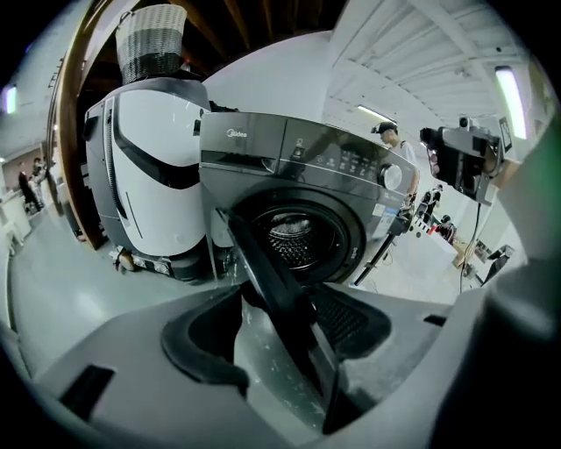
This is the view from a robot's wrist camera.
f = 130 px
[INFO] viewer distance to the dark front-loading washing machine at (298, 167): 0.280 meters
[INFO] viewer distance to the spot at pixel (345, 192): 0.302 meters
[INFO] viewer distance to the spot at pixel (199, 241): 0.701 meters
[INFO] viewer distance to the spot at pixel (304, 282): 0.550 meters
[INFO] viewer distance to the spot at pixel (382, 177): 0.272 meters
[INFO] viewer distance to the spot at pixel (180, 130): 0.398 meters
